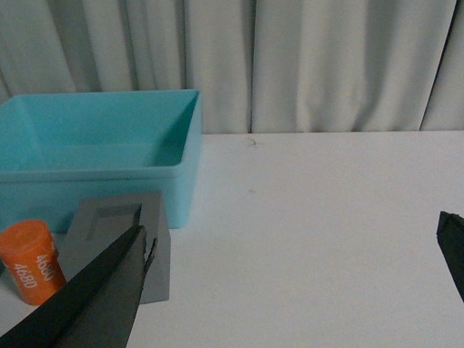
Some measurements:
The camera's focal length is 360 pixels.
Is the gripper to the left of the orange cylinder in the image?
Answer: no
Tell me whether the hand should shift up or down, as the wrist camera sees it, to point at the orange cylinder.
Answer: Down, toward the orange cylinder.
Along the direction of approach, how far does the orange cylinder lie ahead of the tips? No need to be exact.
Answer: Roughly 175 millimetres ahead of the tips.
